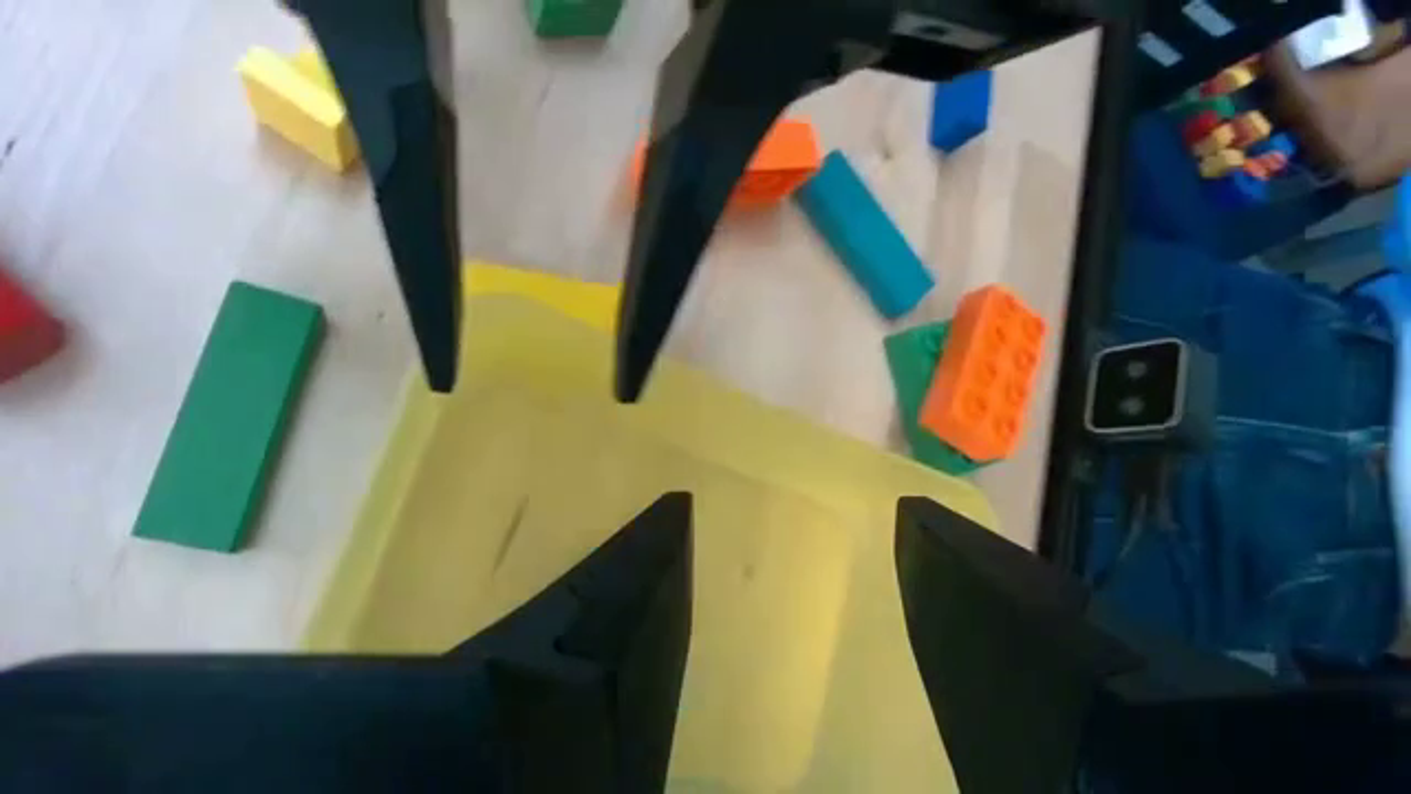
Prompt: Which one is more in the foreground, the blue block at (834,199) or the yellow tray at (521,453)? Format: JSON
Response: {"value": "yellow tray"}

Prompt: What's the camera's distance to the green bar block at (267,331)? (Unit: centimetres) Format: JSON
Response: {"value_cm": 20.4}

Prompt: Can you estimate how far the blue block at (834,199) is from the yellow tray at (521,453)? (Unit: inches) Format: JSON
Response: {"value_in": 6.4}

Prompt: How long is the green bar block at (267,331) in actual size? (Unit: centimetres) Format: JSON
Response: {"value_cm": 7.3}

